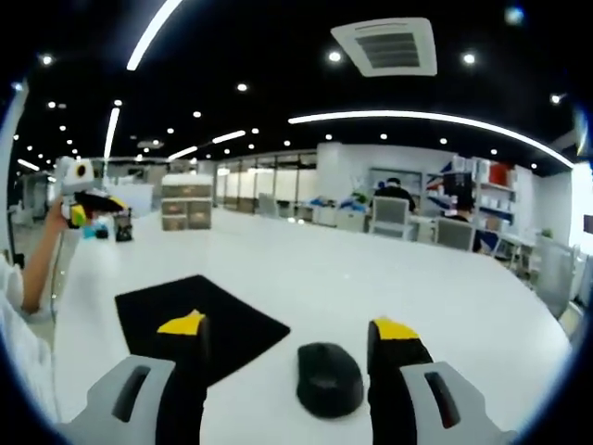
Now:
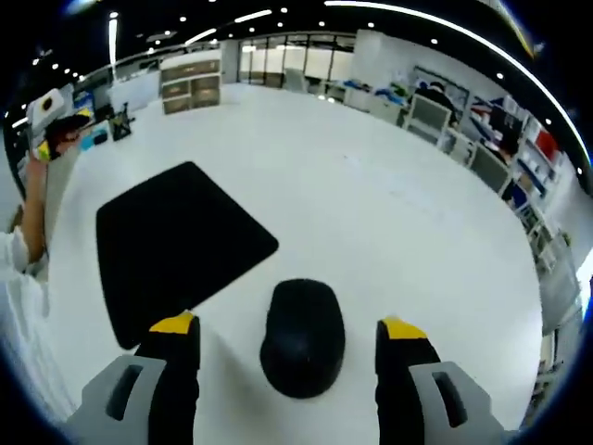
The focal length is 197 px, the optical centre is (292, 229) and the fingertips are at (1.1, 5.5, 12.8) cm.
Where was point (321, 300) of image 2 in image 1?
[339, 352]
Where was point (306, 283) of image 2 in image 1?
[324, 343]
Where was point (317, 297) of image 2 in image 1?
[335, 349]
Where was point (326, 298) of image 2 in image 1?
[342, 351]
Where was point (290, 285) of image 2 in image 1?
[308, 346]
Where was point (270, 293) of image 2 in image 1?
[294, 356]
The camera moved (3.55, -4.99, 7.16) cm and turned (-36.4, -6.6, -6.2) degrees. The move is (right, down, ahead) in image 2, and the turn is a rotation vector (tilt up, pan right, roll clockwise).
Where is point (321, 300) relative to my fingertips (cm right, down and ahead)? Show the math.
Same point in image 1: (339, 352)
Lens distortion: too large to triangulate
Estimated depth ≈ 13.9 cm
Right of the camera ≈ 2.2 cm
Down from the camera ≈ 5.3 cm
From the fingertips = (right, down, depth) - fingertips = (2.2, 5.3, 13.9) - (1.1, 5.5, 12.8) = (1.1, -0.2, 1.1) cm
Would the fingertips close on that exact spot? maybe
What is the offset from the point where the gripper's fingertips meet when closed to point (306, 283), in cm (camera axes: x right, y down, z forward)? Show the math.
Same point in image 1: (324, 343)
Lens distortion: too large to triangulate
Estimated depth ≈ 15.4 cm
Right of the camera = (x - centre x) × depth / focal length = (306 - 292) × 15.4 / 197 = 1.1 cm
Down from the camera = (y - centre y) × depth / focal length = (283 - 229) × 15.4 / 197 = 4.2 cm
From the fingertips = (right, down, depth) - fingertips = (1.1, 4.2, 15.4) - (1.1, 5.5, 12.8) = (0.0, -1.3, 2.6) cm
Would the fingertips close on that exact spot? no
